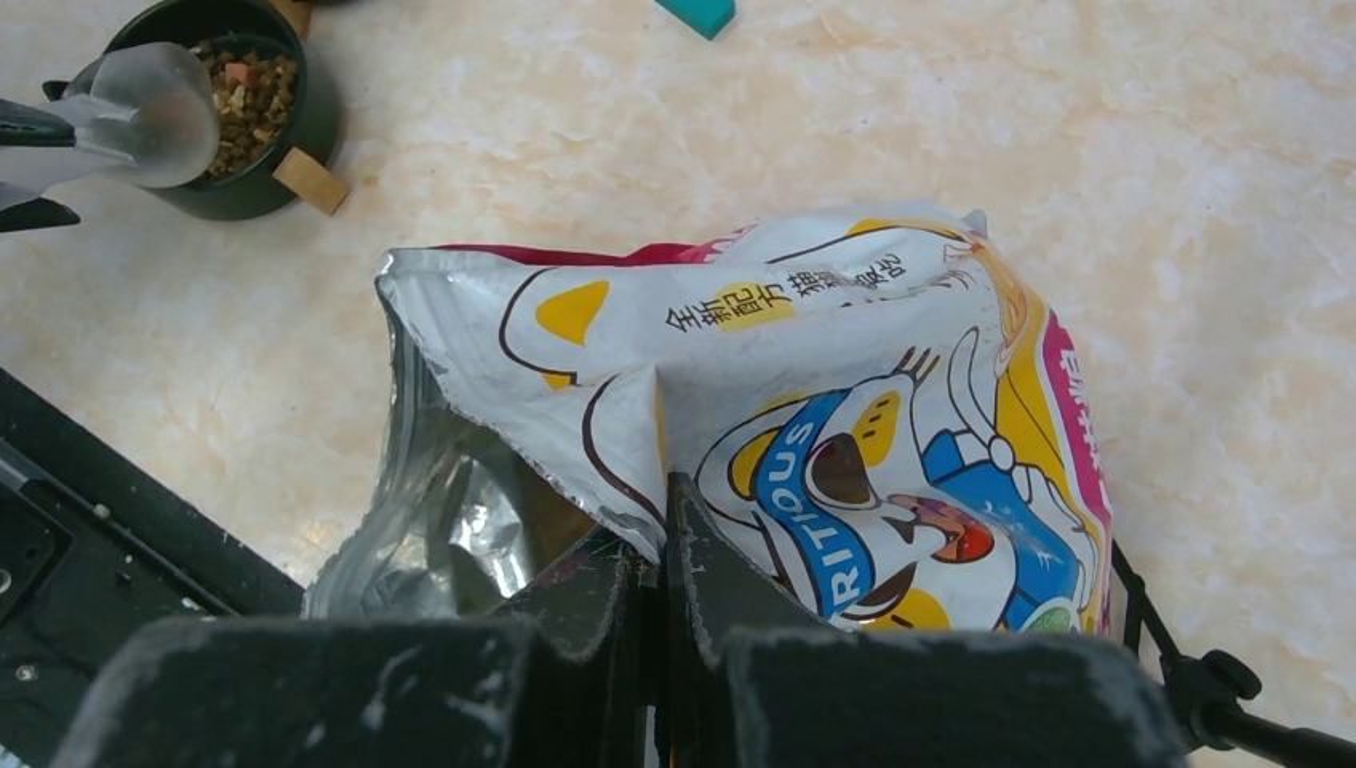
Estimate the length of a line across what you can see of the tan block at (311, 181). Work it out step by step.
Real size: about 4.2 cm
Edge pixels: (283, 160), (341, 204)
Size in the image = sqrt((341 - 283)^2 + (204 - 160)^2) = 73 px
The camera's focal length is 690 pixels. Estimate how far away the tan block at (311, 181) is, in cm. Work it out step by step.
Distance = focal length * real size / size in the image = 690 * 4.2 / 73 = 39.7 cm
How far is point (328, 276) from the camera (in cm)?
42.3
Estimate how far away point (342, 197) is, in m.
0.427
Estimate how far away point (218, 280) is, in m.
0.426
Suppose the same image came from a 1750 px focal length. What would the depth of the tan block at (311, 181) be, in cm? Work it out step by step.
Distance = focal length * real size / size in the image = 1750 * 4.2 / 73 = 100.7 cm
